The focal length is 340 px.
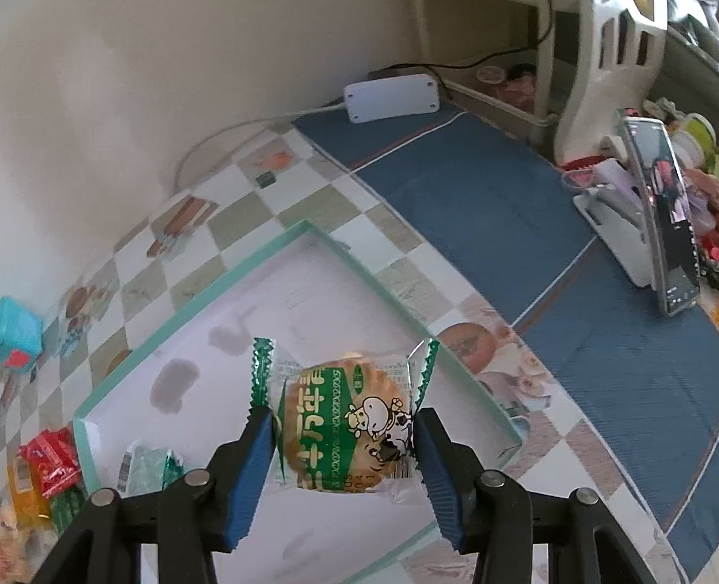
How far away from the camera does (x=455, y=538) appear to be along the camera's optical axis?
0.060 m

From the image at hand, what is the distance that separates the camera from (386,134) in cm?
37.1

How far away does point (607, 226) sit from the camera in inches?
9.93

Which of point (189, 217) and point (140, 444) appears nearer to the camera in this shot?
point (140, 444)

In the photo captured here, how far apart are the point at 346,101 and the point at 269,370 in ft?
1.226

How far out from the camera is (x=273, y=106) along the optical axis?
1.302 ft

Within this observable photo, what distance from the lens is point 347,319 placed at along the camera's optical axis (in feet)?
0.807

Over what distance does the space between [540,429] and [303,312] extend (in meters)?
0.193

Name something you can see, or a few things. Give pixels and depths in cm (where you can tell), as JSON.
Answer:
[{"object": "clear wrapper", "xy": [343, 422]}, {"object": "blue mat", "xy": [525, 227], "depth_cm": 26.8}, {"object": "stand", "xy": [622, 235]}]

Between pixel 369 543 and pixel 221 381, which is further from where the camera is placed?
pixel 221 381

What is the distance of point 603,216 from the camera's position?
0.846ft

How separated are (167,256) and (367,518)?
32.7cm

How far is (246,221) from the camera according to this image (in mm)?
330

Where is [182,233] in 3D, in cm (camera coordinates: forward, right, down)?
(34.4, -20.2, -7.3)

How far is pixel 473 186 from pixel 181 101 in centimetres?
35.1

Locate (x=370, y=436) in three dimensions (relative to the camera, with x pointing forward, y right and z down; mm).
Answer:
(103, 4, 48)

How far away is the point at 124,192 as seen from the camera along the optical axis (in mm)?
344

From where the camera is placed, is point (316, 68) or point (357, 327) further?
point (316, 68)
